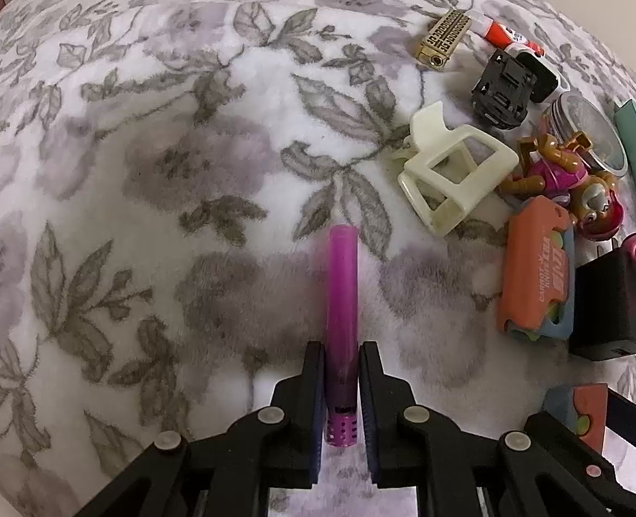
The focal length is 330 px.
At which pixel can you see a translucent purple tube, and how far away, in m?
(343, 285), 0.115 m

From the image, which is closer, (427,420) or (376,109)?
(427,420)

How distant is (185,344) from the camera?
0.119 metres

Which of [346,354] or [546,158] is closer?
[346,354]

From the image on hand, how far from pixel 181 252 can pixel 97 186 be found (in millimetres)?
62

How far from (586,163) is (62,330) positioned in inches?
11.15

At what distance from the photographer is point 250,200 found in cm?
14.0

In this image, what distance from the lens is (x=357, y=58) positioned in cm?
17.6

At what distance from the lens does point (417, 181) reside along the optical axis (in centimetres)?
13.8

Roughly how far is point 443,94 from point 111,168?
0.627ft

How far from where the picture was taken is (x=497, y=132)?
0.559ft

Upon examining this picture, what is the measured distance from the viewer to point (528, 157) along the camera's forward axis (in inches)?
5.87

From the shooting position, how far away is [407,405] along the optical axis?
0.083 metres

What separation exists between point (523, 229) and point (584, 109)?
127 millimetres

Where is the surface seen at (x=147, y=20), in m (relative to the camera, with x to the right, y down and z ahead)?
(-0.130, -0.177, 0.176)

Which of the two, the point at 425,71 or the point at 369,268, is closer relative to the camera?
the point at 369,268

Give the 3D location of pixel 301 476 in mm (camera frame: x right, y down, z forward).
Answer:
(-5, 51, 66)

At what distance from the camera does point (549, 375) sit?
0.128 metres
